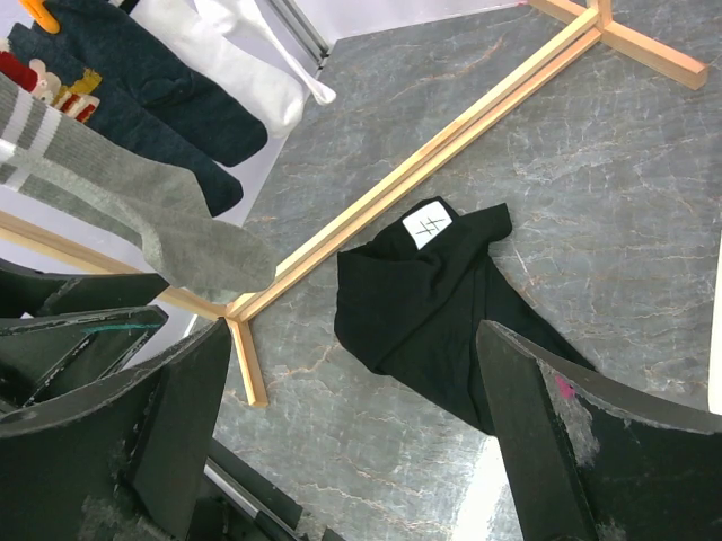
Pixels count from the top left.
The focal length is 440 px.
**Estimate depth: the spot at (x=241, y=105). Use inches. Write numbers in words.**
nineteen inches

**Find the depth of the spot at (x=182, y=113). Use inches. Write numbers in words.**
eighteen inches

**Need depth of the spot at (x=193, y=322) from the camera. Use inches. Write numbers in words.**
twenty-nine inches

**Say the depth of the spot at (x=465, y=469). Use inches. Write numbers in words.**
sixteen inches

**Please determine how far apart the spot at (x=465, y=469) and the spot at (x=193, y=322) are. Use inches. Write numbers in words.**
twenty inches

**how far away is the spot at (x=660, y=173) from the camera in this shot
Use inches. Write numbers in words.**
sixteen inches

